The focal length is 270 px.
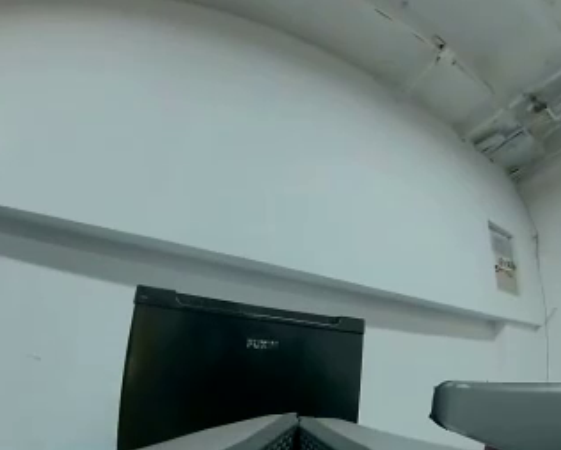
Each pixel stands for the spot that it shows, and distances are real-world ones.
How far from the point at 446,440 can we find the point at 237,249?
1617mm

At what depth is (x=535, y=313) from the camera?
5.413 feet

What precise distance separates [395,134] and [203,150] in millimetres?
1213

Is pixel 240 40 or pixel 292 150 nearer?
pixel 292 150

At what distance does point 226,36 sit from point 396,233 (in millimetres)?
1478

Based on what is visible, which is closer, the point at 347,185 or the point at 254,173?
the point at 254,173

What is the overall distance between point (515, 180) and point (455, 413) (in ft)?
11.185

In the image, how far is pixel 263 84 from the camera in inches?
54.71

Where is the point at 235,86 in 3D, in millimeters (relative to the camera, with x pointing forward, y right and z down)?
(1316, -229, -698)

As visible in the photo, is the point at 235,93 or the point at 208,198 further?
the point at 235,93

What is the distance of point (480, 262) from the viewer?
1.523m

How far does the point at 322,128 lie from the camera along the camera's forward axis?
1.402 metres

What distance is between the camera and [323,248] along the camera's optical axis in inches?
43.81

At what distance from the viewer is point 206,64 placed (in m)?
1.318

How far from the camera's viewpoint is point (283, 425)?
8.3cm

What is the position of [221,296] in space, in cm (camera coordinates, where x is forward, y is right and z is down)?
(102.8, -24.0, 27.7)

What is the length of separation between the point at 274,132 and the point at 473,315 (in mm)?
1622

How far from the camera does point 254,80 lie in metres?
1.379

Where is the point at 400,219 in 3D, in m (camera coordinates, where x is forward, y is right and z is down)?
(1.353, 0.633, -0.043)

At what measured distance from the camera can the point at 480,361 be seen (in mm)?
1383

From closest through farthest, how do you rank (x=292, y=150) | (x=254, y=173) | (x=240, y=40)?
(x=254, y=173)
(x=292, y=150)
(x=240, y=40)

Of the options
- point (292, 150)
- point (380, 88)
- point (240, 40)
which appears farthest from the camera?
point (380, 88)

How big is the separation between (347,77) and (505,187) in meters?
1.864
